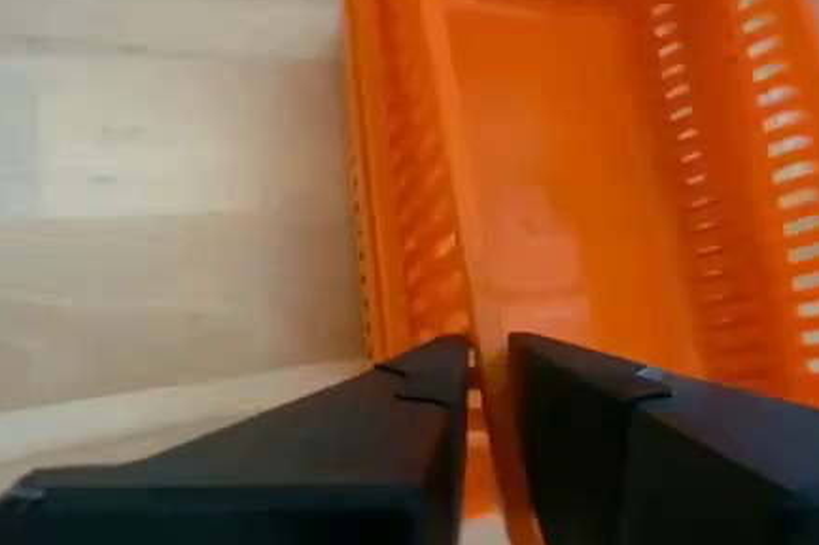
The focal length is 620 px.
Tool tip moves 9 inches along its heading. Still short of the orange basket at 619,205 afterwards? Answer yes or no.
No.

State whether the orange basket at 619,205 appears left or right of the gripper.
right

